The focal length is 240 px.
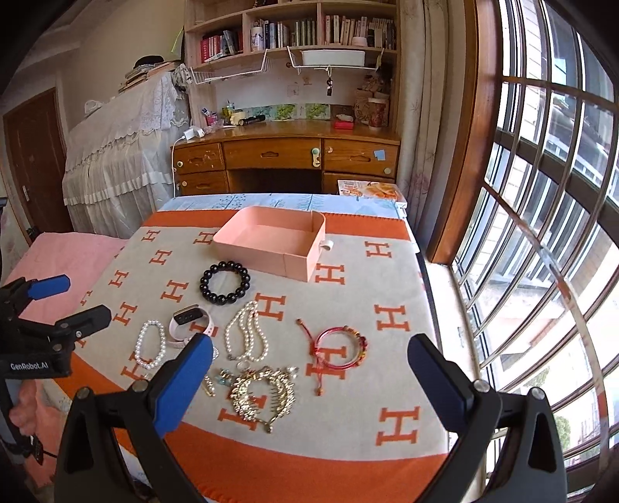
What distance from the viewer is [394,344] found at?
0.280m

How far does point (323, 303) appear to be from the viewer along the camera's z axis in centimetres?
33.5

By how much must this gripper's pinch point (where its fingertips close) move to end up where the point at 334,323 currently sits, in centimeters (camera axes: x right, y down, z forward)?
(3.1, 3.9, 18.0)

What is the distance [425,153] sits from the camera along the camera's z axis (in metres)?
0.825

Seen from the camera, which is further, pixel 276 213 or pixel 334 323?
pixel 276 213

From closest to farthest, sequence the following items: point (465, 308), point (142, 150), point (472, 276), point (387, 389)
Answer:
point (387, 389) → point (465, 308) → point (472, 276) → point (142, 150)

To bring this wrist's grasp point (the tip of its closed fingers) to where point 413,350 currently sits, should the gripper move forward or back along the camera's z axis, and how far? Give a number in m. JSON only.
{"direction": "back", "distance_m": 0.031}

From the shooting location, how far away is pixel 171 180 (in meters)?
1.197

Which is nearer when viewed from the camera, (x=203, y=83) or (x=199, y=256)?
(x=199, y=256)

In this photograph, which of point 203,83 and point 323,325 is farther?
point 203,83

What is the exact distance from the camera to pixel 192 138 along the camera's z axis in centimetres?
104.7

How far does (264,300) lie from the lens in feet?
1.119

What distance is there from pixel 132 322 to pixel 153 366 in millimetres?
105

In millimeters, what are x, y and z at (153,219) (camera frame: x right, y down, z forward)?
(-431, -129, 541)

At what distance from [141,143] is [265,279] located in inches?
51.36

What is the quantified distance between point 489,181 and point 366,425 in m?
0.805

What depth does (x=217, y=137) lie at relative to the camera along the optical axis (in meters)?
1.007

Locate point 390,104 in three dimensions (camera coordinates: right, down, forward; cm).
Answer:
(43.3, -87.8, 100.7)

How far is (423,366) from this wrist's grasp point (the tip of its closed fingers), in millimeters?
63

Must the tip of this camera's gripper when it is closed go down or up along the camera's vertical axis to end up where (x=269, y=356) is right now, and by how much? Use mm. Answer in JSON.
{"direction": "down", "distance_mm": 74}

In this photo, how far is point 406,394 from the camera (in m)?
0.229

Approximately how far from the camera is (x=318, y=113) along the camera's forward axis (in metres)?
1.275

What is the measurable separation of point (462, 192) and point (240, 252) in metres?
0.758

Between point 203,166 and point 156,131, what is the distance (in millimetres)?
437

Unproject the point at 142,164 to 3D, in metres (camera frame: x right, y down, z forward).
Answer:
(-0.947, -0.578, 1.001)

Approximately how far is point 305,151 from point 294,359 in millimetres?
939

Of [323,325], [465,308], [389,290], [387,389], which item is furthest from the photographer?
[465,308]
